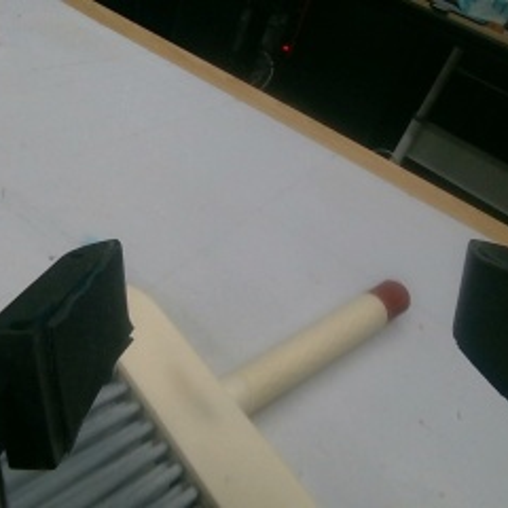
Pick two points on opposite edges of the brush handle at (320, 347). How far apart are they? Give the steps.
Actual size ≈ 2.2 cm
Edges: (307, 326), (330, 361)
Apparent size = √((330 - 307)² + (361 - 326)²) = 42 px
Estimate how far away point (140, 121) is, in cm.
38.3
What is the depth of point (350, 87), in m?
1.717
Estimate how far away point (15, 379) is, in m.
0.065
